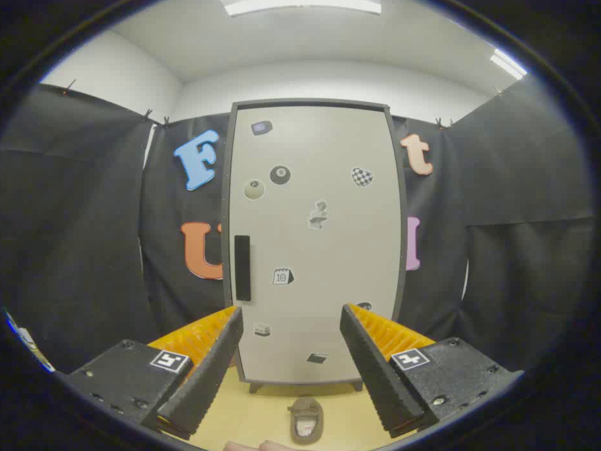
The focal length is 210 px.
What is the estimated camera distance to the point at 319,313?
1.298ft

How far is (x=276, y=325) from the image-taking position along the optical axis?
395 mm

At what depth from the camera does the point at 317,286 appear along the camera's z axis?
39.8 centimetres

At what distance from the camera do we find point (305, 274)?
39.9 centimetres

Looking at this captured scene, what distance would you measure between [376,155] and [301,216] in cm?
22.1

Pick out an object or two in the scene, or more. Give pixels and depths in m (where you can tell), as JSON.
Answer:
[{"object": "yellow floor", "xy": [260, 410]}, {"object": "brown slipper", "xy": [307, 419]}, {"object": "closed shoe cabinet", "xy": [316, 244], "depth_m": 0.401}]

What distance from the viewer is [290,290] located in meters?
0.40

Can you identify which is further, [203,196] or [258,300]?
[203,196]

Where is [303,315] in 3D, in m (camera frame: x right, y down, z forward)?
(0.008, 0.211, 0.395)

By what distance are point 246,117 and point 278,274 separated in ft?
1.33

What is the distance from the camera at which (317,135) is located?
40.8cm

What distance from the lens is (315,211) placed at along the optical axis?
40.3 cm

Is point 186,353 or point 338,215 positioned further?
point 338,215

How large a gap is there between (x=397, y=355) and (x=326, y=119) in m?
0.48

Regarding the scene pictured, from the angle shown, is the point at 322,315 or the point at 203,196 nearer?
the point at 322,315

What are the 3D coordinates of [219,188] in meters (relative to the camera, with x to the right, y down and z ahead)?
(-0.370, -0.199, 0.898)

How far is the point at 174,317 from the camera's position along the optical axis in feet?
2.82

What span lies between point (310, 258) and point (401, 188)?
0.839 feet
